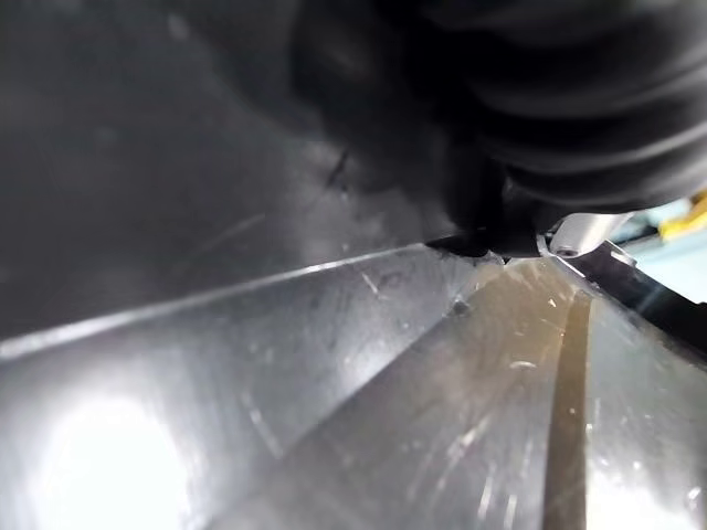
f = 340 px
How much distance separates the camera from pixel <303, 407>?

Around 83 mm.

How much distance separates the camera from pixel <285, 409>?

Around 81 mm.

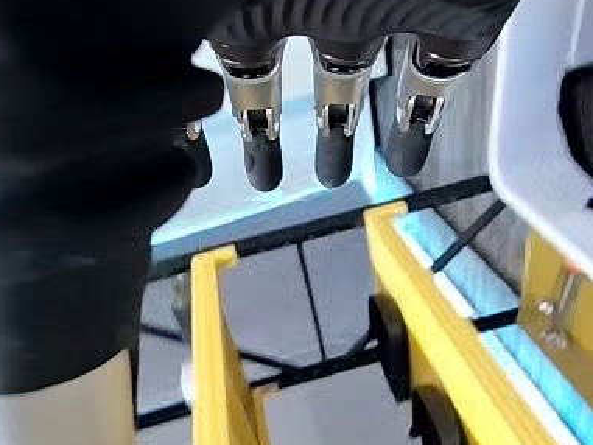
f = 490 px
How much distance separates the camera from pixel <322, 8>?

Around 78 mm.

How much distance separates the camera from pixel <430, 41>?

Around 111 mm.

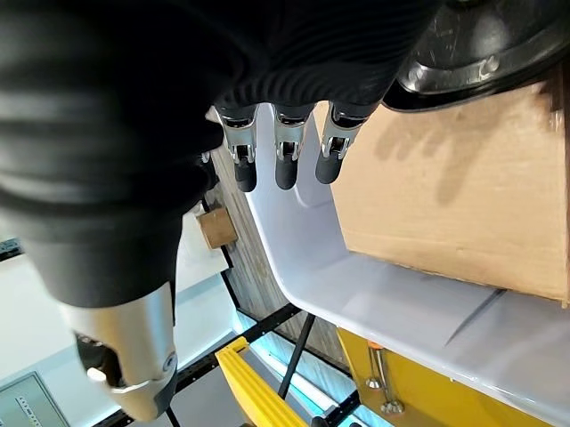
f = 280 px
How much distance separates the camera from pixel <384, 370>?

Around 669 mm.

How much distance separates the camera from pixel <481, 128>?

Around 213 mm.

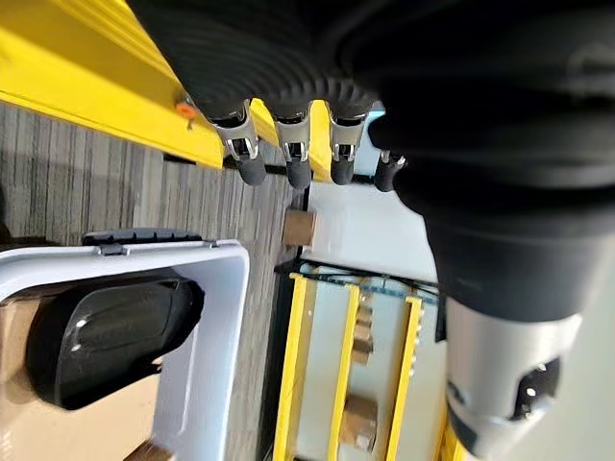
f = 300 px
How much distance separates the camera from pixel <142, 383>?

Around 435 mm.

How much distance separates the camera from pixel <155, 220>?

Around 813 mm.

